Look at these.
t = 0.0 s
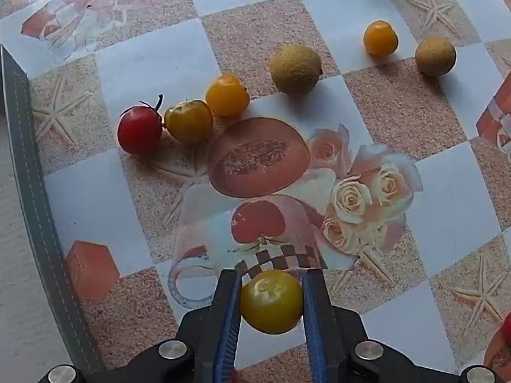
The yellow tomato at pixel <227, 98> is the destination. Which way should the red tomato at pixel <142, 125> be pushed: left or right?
right
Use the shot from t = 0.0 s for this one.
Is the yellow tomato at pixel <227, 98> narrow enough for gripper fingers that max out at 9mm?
no
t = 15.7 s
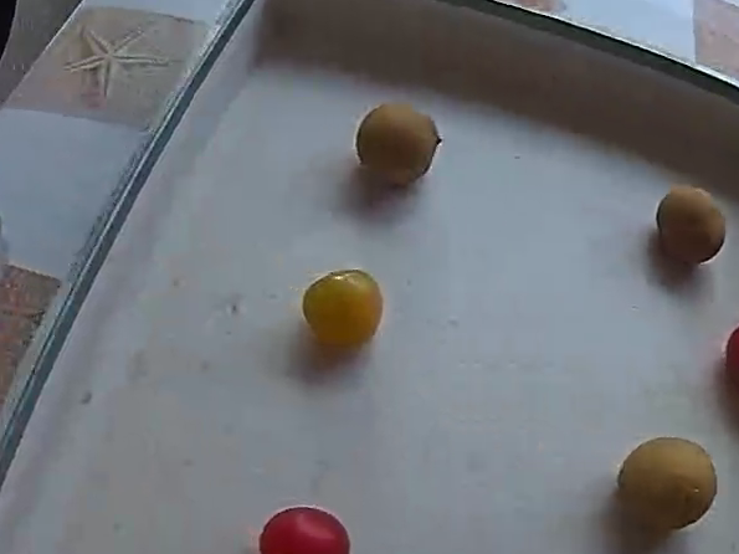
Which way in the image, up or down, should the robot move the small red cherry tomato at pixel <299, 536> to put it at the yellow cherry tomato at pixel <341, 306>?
up
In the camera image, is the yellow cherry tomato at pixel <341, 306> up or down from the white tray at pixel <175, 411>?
up
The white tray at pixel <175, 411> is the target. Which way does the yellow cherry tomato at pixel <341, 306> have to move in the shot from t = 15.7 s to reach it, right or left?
left
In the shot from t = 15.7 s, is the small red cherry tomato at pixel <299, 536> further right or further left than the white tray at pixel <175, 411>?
right
